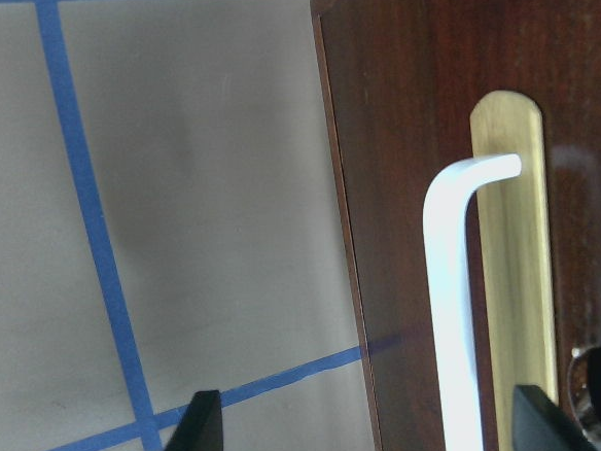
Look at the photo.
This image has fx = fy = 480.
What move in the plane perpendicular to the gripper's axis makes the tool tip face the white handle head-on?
1.0 in right, 2.8 in up
